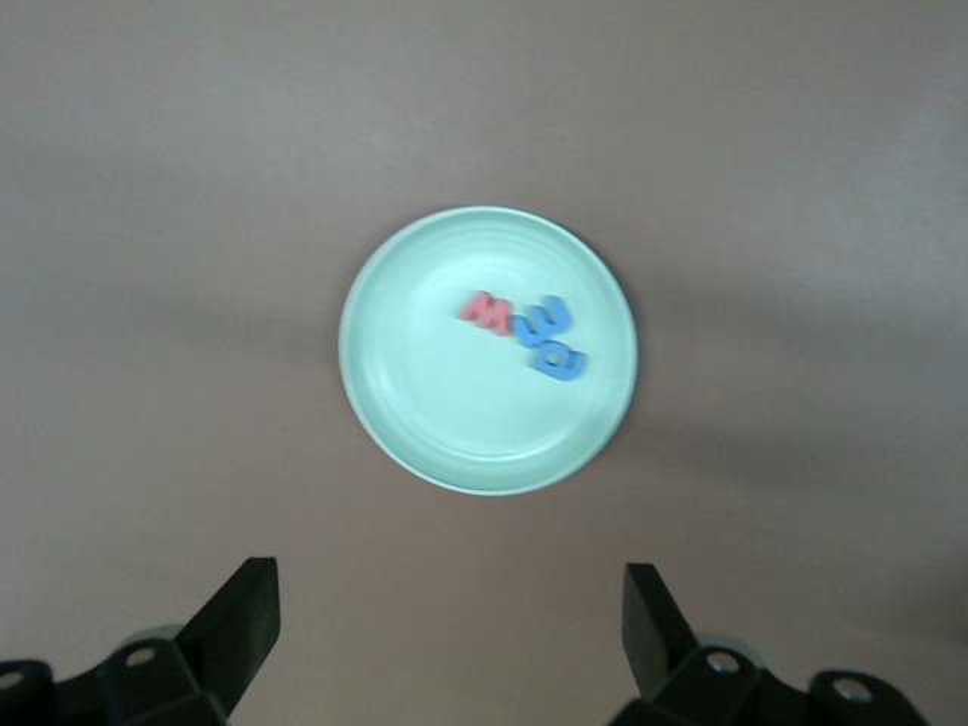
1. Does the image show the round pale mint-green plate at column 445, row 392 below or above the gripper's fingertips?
above
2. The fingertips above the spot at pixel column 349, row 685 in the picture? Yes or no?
yes
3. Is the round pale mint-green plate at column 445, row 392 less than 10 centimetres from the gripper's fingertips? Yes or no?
no
